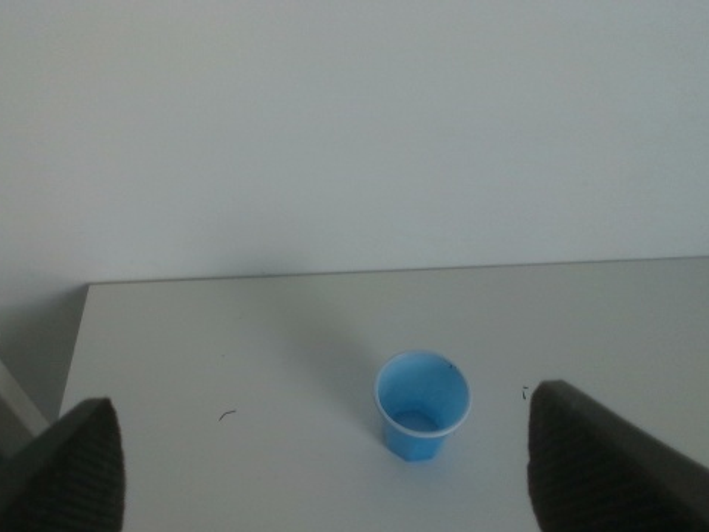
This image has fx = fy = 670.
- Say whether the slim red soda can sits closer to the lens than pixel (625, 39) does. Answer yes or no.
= not in frame
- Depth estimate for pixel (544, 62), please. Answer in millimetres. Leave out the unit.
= 487
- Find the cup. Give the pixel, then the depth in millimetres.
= (421, 405), 555 millimeters
